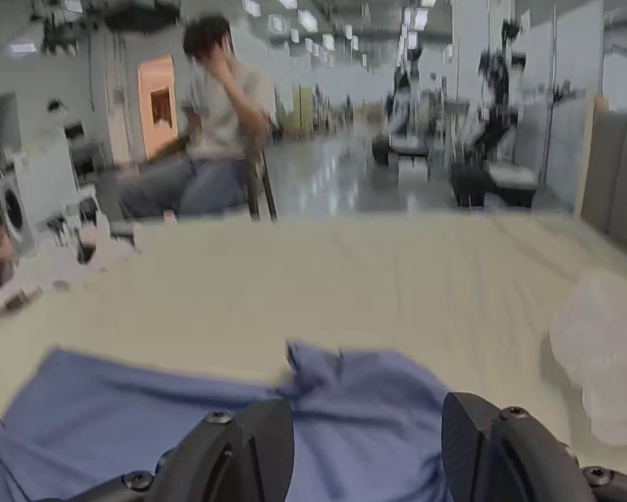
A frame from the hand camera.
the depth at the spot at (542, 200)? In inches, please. 96.2 inches
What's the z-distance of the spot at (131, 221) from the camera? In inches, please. 48.3 inches
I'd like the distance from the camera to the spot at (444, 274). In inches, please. 22.7 inches
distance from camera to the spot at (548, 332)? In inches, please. 15.1 inches
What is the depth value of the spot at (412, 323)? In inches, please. 18.1 inches
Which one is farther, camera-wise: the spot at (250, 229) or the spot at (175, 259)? the spot at (250, 229)
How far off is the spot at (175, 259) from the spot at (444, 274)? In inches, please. 23.9 inches
